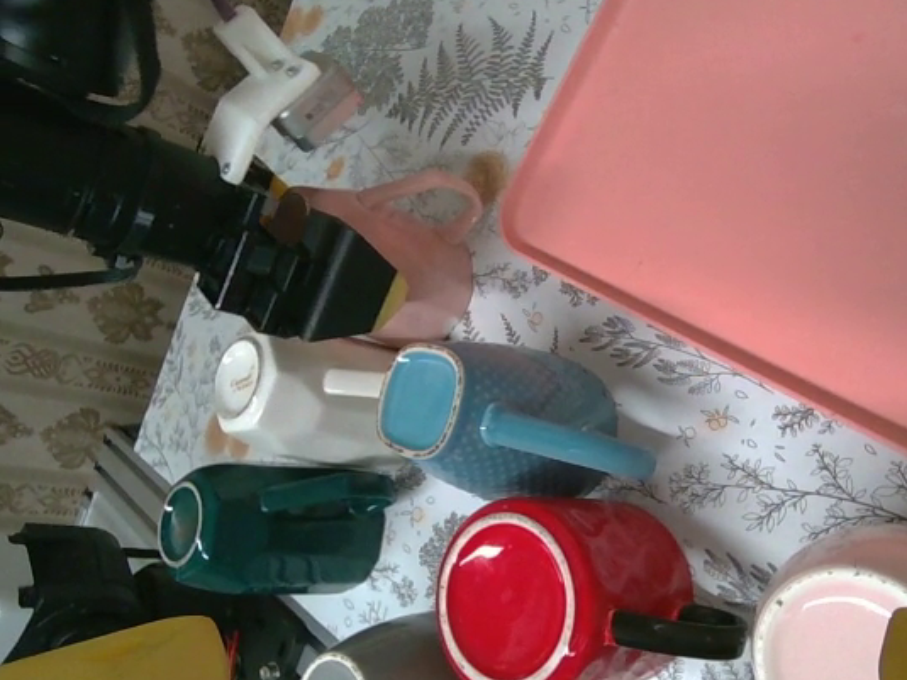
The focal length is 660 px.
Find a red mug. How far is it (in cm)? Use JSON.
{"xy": [565, 604], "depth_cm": 24.5}
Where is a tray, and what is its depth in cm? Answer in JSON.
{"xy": [824, 180], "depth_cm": 30.4}
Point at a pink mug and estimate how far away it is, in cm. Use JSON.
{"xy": [429, 255], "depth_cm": 40.2}
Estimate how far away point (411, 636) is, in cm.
30.6
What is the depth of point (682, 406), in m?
0.327
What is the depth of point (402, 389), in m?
0.293
